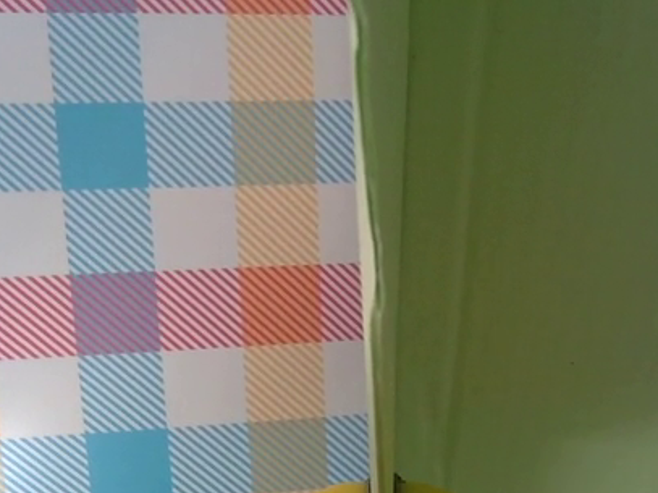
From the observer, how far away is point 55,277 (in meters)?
0.677

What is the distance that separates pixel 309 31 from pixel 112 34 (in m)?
0.197

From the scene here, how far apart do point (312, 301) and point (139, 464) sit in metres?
0.263

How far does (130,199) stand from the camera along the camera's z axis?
0.676 meters

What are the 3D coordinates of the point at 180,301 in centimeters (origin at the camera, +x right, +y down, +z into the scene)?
(-15.8, 5.9, 68.9)

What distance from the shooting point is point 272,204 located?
687mm

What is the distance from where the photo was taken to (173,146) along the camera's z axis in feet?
2.210

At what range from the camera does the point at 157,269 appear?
0.684m

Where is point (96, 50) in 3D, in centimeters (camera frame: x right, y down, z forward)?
(-23.1, -19.5, 66.0)

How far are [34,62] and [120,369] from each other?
32.3 cm

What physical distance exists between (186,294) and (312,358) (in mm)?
153

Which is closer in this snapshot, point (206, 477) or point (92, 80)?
point (92, 80)

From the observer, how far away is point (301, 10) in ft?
2.197

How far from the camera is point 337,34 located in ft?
2.213

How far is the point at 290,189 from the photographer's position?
68.7cm

